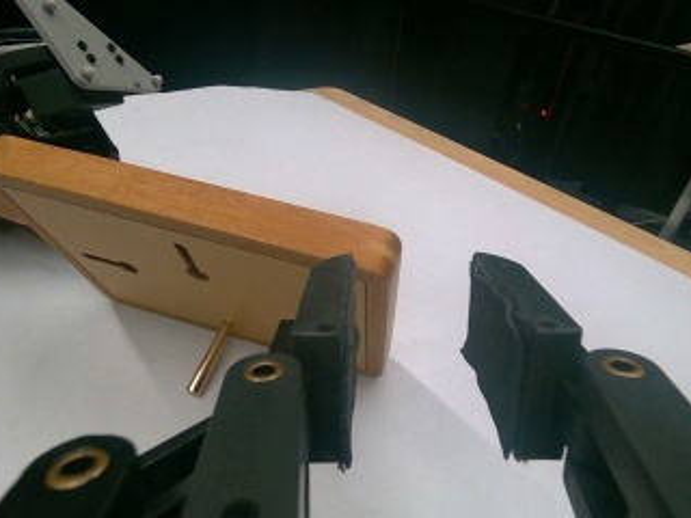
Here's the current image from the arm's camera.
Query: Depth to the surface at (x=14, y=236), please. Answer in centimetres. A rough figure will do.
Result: 33 cm, roughly.
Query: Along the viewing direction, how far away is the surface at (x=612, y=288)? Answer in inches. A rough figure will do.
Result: 14 in.
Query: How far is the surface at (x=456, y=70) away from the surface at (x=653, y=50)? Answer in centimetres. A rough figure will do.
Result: I get 63 cm.
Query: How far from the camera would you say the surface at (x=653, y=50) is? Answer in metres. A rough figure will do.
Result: 0.94 m or so.
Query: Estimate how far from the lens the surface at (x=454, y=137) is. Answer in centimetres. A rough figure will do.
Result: 161 cm.
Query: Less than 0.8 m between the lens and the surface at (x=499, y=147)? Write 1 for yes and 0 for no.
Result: 0
